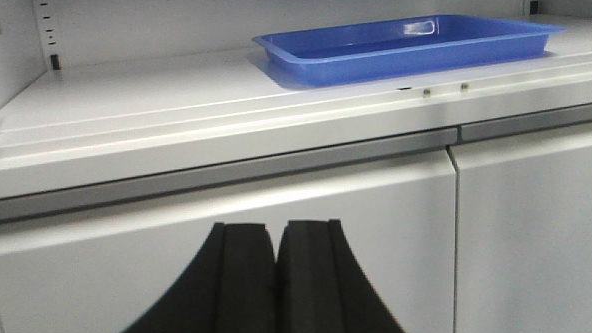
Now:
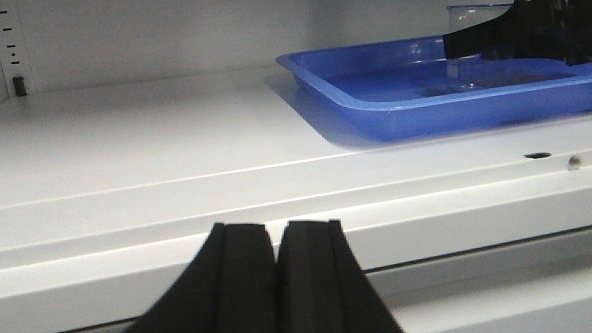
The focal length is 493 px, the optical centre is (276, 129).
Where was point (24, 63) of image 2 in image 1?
[59, 44]
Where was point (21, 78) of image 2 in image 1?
[56, 55]
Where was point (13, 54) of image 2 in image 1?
[50, 37]
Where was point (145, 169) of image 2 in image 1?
[160, 103]
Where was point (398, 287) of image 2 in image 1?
[314, 162]
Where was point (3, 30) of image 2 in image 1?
[43, 18]
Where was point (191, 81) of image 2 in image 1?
[188, 58]
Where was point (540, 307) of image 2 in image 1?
[404, 180]
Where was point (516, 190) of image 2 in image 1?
[387, 107]
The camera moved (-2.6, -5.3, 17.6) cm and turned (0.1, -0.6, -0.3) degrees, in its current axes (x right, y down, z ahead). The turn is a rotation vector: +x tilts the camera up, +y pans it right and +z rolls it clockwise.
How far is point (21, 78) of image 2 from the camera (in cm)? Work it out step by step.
Same point in image 1: (56, 55)
Lens distortion: small
With the camera's turn undone = (56, 55) rotated by (-0.1, 0.6, 0.3) degrees = (63, 55)
Disparity in x = 63 − 21 = 42 px
Pixels from centre = 63 − 276 = -213 px
Depth = (focal length × move right − pixels from centre × move ahead) ÷ disparity = (493 × (-2.6) − (-213) × 17.6) ÷ 42 = (-1281.8 − (-3748.8)) ÷ 42 = 2467 ÷ 42 = 58.7 cm
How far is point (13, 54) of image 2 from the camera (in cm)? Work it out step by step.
Same point in image 1: (50, 37)
Lens distortion: small
With the camera's turn undone = (50, 37) rotated by (-0.1, 0.6, 0.3) degrees = (57, 37)
Disparity in x = 57 − 13 = 44 px
Pixels from centre = 57 − 276 = -219 px
Depth = (focal length × move right − pixels from centre × move ahead) ÷ disparity = (493 × (-2.6) − (-219) × 17.6) ÷ 44 = (-1281.8 − (-3854.4)) ÷ 44 = 2572.6 ÷ 44 = 58.5 cm
